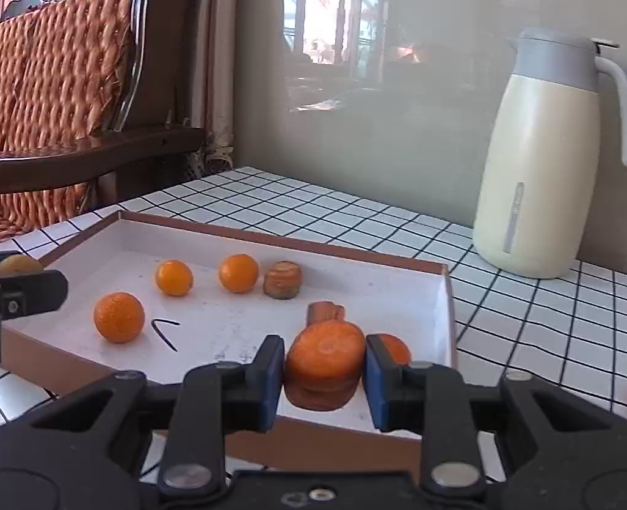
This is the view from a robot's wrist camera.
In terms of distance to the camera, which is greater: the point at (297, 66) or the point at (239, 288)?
The point at (297, 66).
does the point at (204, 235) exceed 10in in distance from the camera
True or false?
True.
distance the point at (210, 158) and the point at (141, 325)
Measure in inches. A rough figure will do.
22in.
